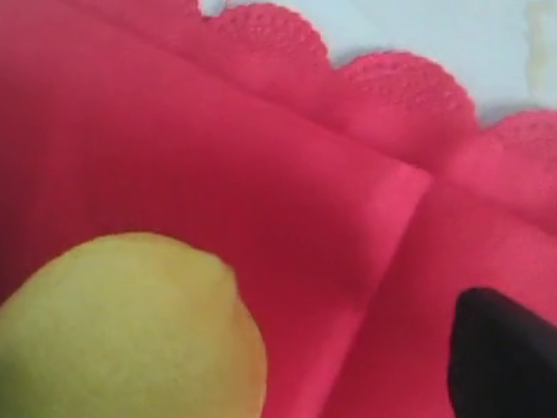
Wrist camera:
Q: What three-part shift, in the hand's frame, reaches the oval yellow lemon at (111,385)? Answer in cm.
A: 1.6 cm left, then 0.2 cm down, then 0.7 cm back
